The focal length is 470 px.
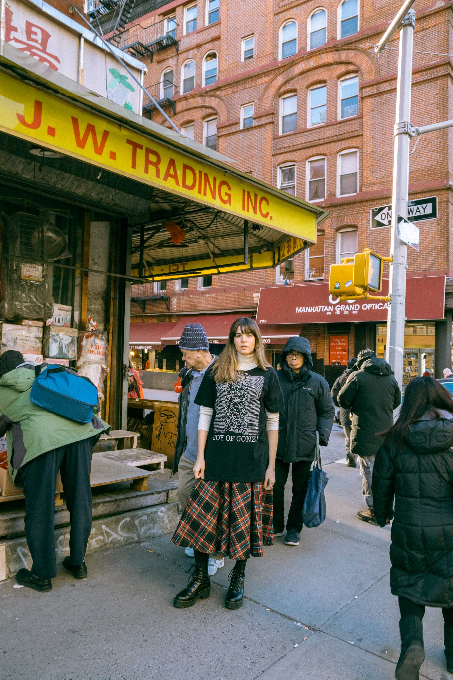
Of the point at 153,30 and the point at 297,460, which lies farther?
the point at 153,30

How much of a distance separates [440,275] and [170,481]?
1383 centimetres

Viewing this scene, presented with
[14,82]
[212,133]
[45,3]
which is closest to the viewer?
[14,82]

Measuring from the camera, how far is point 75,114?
3.62m

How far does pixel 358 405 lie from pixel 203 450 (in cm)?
249

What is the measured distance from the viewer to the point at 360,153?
18281 mm

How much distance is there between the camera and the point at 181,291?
23016 mm

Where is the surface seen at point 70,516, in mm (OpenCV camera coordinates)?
(-1137, 1283, 3438)

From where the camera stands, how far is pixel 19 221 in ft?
17.0

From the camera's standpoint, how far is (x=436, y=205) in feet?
26.3

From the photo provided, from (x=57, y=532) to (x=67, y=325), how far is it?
263 cm

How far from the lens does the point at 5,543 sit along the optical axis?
3.44 meters

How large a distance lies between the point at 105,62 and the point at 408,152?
4571 millimetres

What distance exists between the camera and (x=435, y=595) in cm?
246

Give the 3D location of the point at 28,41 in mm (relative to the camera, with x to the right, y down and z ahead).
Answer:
(-2341, -3522, 5582)

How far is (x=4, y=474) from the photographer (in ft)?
11.7

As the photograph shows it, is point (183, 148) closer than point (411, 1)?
Yes

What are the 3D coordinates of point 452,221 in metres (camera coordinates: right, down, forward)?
(7.85, -4.12, 16.42)

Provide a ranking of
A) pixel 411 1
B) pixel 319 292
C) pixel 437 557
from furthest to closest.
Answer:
pixel 319 292 → pixel 411 1 → pixel 437 557

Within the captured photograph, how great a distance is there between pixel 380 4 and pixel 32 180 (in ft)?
61.3

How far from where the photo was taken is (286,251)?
704cm

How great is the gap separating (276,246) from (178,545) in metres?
5.11
